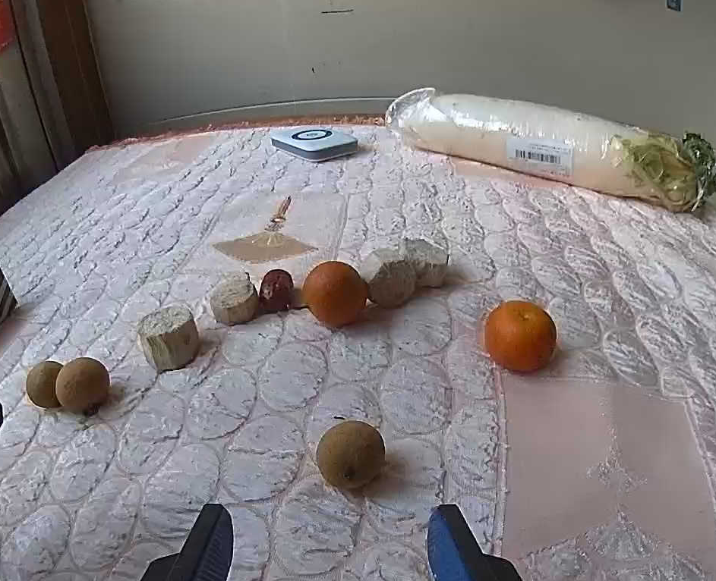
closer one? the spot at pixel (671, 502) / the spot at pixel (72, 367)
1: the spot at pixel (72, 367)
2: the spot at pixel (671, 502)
2
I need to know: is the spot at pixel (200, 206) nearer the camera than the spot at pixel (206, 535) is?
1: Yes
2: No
2
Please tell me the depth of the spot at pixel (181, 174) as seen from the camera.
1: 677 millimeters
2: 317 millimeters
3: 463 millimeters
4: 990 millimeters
3
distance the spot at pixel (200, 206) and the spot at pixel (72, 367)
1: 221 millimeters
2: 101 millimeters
1
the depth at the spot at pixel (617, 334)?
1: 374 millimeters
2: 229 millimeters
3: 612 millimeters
2
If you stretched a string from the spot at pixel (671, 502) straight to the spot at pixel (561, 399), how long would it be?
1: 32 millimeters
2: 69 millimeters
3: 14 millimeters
2
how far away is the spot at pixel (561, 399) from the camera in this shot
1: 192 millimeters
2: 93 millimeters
1
